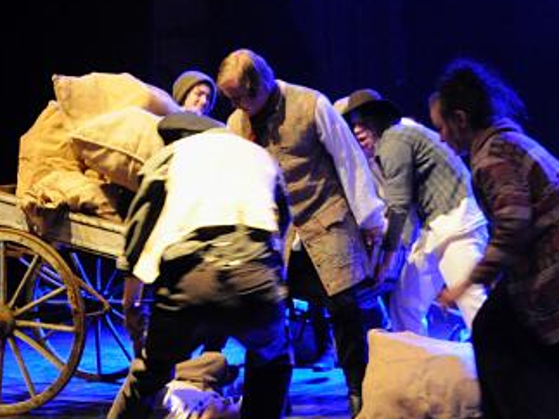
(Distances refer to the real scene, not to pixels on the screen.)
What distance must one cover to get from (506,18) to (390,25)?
4.75ft

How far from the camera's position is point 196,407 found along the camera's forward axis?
404 centimetres

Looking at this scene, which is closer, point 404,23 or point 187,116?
point 187,116

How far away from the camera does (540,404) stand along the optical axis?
3498 millimetres

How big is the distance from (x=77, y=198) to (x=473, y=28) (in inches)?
231

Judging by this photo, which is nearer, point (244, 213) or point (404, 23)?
point (244, 213)

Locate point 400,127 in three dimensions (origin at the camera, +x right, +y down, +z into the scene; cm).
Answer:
(52, -35, 520)

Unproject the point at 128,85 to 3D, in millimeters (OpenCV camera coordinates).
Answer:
(-597, -491, 4835)

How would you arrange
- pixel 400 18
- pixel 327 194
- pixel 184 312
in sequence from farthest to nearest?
1. pixel 400 18
2. pixel 327 194
3. pixel 184 312

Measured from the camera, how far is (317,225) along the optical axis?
461cm

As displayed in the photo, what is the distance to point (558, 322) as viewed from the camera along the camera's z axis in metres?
3.46

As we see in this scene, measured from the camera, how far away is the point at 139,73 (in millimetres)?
8000

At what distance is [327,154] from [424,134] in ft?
2.44

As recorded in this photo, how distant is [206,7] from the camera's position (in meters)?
11.9

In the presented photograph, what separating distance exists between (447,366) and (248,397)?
1.08 m

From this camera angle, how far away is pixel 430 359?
14.4 feet

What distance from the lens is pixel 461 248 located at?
204 inches

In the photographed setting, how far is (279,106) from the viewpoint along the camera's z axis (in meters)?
4.56

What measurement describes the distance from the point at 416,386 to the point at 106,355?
10.2 feet

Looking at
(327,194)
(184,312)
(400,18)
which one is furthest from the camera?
(400,18)

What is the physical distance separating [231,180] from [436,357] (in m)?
1.32

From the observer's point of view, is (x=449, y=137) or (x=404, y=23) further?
(x=404, y=23)

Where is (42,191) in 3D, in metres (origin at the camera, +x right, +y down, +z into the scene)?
(-0.93, -0.07, 4.77)
